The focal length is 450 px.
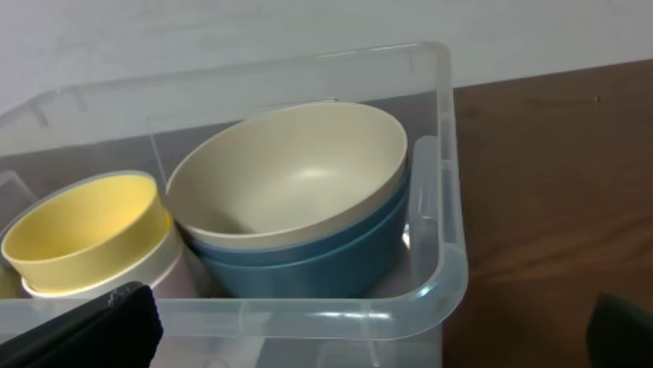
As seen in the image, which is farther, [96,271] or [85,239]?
[85,239]

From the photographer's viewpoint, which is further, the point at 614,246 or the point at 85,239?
the point at 614,246

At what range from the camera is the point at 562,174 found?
378 millimetres

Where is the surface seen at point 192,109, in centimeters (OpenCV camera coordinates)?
(-12.4, -7.0, 42.9)

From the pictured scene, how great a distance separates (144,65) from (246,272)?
45.1 cm

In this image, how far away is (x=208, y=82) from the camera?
0.410 m

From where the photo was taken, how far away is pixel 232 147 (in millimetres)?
362

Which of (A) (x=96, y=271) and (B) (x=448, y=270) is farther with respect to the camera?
(A) (x=96, y=271)

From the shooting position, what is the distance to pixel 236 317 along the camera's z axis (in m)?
0.151

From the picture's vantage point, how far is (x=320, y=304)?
0.145 m

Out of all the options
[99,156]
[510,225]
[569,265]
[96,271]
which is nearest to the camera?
[96,271]

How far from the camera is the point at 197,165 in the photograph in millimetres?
338

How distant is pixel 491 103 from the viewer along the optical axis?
0.525m

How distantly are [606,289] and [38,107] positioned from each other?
48.6 centimetres

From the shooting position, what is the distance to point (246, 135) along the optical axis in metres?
0.369

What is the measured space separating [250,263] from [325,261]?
4.2cm

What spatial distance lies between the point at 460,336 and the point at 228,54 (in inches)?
18.21

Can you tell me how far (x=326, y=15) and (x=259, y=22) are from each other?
8.4 centimetres

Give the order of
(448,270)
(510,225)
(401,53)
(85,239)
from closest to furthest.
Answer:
1. (448,270)
2. (85,239)
3. (510,225)
4. (401,53)

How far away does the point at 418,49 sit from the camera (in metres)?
0.355

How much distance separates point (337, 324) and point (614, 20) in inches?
22.62

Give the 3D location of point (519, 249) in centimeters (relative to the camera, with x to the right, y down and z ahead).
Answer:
(14.0, 4.7, 31.8)

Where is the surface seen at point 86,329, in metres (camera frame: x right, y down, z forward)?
(-0.039, 0.024, 0.079)
